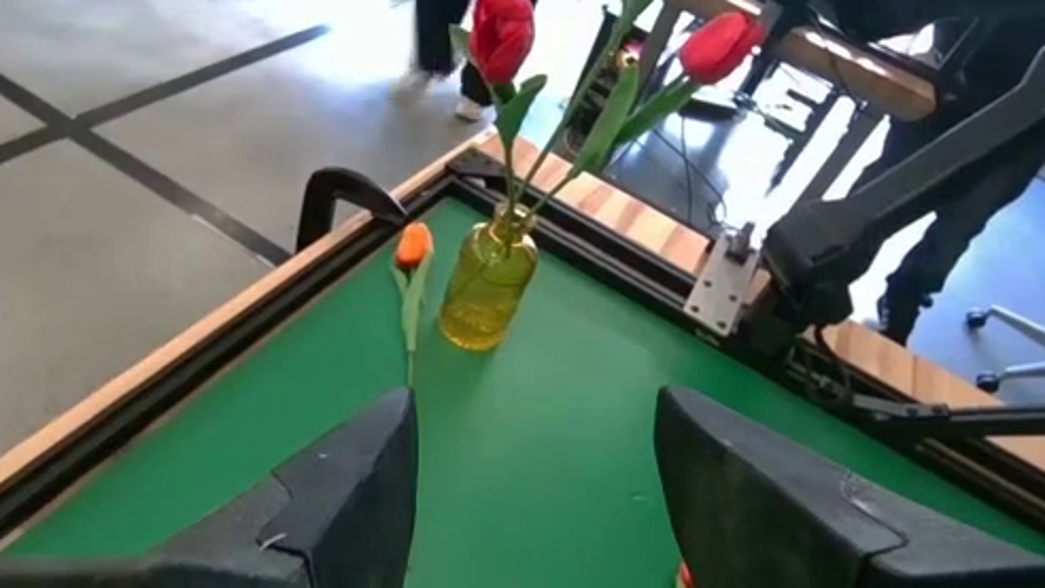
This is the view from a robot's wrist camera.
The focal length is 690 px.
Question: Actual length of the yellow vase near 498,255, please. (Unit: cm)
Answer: ~13.2 cm

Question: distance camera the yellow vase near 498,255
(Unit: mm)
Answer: ~549 mm

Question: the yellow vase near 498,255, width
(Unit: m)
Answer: ~0.060 m

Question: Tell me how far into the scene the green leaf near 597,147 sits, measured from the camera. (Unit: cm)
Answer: ~45.6 cm

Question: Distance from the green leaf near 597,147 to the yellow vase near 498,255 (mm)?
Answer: ~130 mm

